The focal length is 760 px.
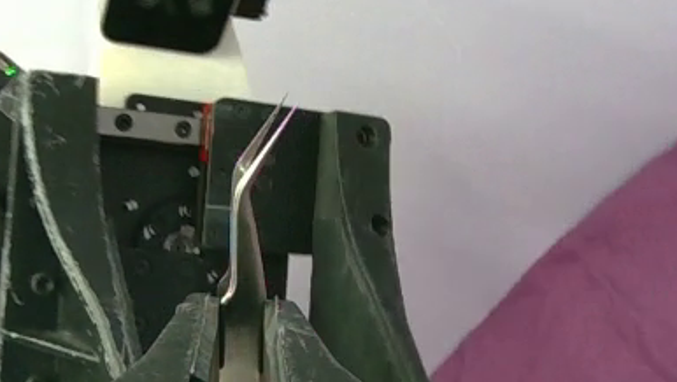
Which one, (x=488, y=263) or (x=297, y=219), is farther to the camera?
(x=488, y=263)

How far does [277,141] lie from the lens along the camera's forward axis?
0.26 meters

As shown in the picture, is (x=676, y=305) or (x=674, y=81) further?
(x=674, y=81)

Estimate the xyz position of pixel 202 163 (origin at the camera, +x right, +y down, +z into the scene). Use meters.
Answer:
(-0.044, -0.009, 0.242)

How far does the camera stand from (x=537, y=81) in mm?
679

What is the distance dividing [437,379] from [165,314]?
0.56m

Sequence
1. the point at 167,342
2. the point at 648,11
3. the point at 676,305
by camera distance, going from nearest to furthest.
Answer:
the point at 167,342 → the point at 676,305 → the point at 648,11

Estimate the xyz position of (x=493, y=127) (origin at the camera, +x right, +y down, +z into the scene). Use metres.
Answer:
(0.134, -0.056, 0.691)

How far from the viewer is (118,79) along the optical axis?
9.46 inches

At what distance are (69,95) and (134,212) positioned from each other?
0.141ft

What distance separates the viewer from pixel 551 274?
716 millimetres

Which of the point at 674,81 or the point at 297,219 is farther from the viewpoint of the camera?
the point at 674,81

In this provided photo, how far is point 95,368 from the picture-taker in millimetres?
193

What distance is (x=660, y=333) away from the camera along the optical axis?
0.58 m

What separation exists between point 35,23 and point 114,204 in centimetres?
42.9

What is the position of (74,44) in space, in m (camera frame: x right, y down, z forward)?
(-0.217, -0.121, 0.610)

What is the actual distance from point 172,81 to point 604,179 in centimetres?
55.9

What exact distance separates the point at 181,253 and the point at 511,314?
539 mm

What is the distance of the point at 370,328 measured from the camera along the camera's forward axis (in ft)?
0.69

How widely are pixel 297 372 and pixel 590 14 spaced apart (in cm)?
62.4

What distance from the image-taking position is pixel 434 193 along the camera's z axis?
2.323 feet

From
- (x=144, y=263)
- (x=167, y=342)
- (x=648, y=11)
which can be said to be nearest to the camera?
(x=167, y=342)

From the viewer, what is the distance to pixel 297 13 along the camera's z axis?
0.63 metres
